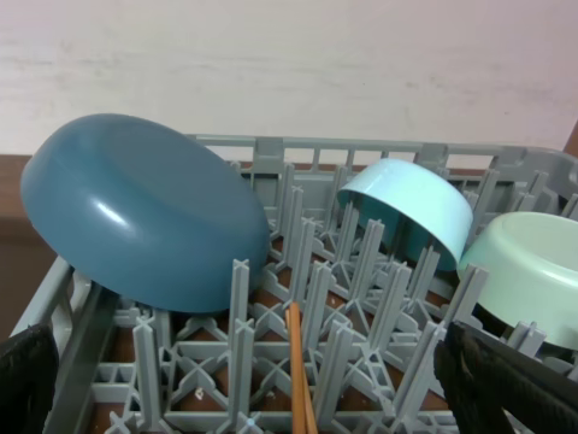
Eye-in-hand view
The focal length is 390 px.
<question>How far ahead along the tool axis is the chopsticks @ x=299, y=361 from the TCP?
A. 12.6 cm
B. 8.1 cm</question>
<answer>A.</answer>
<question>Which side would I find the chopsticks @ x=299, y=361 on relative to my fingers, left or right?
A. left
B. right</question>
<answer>B.</answer>
